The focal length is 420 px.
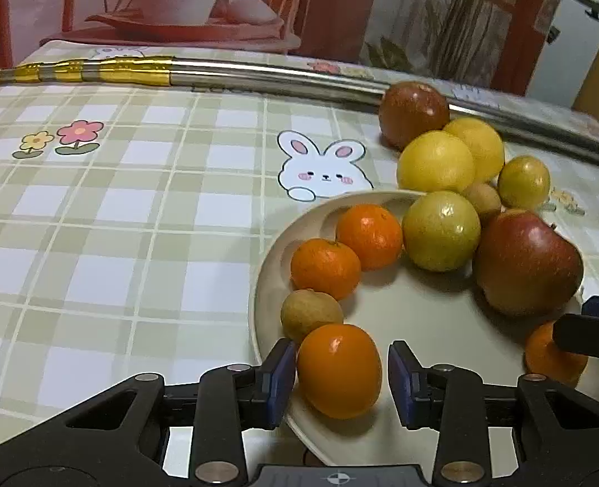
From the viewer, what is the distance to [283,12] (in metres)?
0.626

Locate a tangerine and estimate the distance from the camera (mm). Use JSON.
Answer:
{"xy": [338, 370], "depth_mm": 136}

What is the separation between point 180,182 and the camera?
274 millimetres

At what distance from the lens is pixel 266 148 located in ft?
1.051

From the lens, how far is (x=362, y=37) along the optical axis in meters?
0.673

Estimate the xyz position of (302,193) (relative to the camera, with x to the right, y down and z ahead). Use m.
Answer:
(0.002, -0.034, 0.286)

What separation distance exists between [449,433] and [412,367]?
4.5 centimetres

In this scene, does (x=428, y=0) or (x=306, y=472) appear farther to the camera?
(x=428, y=0)

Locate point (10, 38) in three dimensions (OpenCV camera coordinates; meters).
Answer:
(-0.523, -0.359, 0.536)

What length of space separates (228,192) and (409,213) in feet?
0.390

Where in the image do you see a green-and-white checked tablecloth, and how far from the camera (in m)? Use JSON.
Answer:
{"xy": [96, 236], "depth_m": 0.228}

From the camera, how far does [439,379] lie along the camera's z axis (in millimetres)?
102

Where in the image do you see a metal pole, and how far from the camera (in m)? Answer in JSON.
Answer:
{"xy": [257, 71], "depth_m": 0.376}

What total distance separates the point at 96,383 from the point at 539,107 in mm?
654

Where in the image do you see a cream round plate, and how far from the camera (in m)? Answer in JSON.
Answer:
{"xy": [266, 264], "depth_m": 0.198}

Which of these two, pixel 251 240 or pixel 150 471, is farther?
pixel 251 240

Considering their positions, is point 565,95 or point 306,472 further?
point 565,95

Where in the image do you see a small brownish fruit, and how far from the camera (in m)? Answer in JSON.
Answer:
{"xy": [310, 314], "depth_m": 0.173}

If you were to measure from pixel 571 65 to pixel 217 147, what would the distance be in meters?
1.144

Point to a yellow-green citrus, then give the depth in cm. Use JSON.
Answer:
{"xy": [441, 231], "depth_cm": 21.7}

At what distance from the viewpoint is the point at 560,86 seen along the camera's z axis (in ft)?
3.278

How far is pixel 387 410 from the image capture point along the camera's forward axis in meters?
0.174

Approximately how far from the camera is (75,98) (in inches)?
13.51
